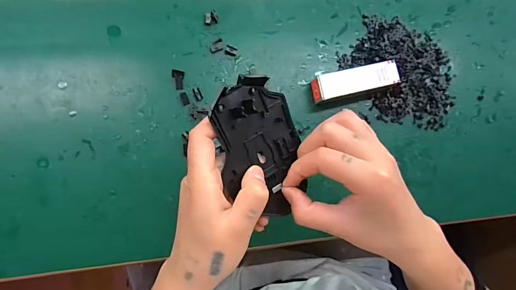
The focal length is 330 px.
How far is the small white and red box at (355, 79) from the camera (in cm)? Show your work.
Endpoints: (311, 91), (398, 69)
True size ≈ 10.3 cm
Size in pixels = √((398 - 311)² + (91 - 69)²) = 90 px
Depth = focal length · true size / size in pixels = 330 · 10.3 / 90 = 37.8 cm
